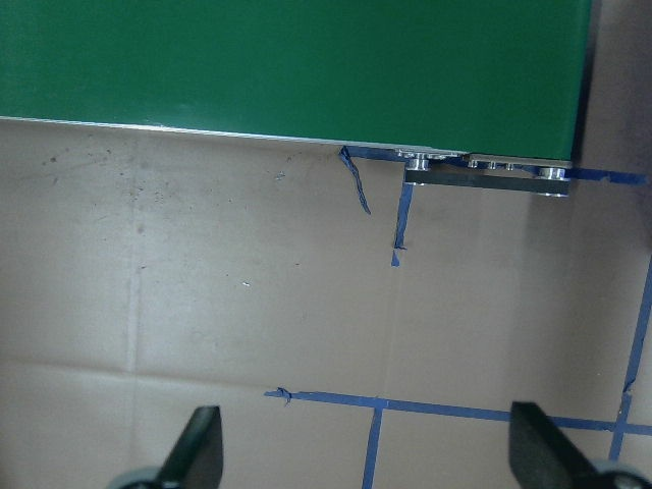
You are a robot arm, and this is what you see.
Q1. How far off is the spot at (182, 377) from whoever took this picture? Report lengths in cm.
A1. 46.9

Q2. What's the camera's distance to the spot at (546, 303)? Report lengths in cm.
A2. 44.8

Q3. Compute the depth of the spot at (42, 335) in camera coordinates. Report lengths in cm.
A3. 46.7

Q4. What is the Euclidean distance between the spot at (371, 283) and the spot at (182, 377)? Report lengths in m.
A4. 0.208

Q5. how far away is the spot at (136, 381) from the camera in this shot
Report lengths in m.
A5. 0.471

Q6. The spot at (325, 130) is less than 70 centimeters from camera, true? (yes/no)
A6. Yes.

